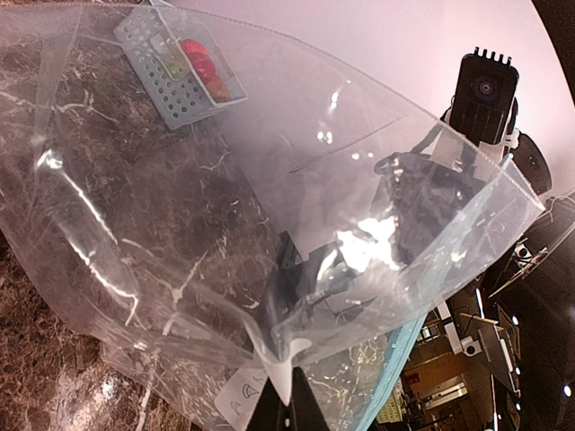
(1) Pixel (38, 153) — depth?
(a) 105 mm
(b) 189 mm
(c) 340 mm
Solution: b
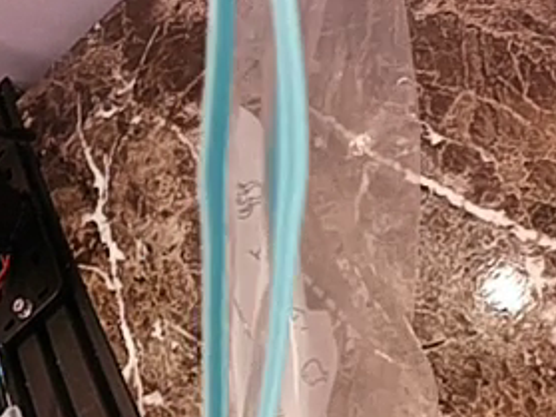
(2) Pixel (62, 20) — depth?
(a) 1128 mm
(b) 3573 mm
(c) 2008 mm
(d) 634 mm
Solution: d
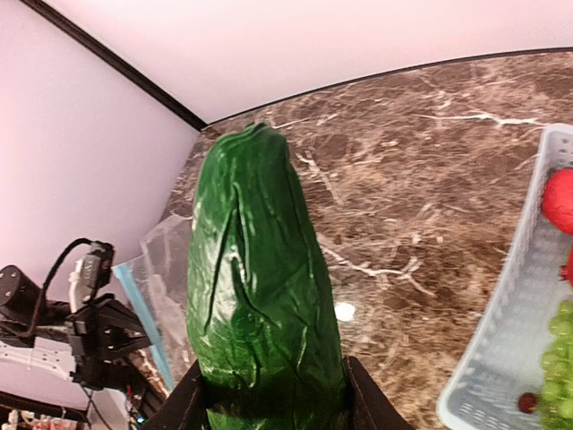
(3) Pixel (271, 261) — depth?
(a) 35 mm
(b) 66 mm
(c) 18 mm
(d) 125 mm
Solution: b
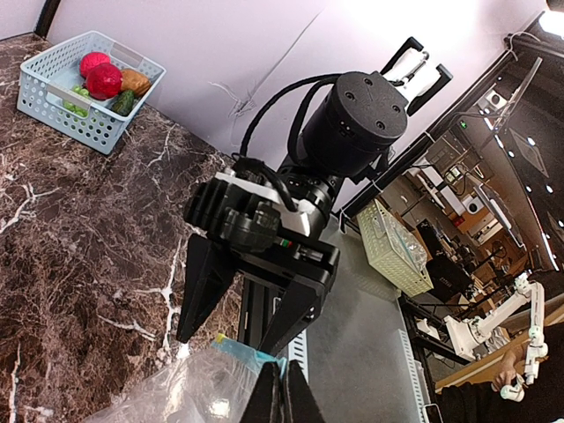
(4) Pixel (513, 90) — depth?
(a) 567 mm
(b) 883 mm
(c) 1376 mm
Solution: a
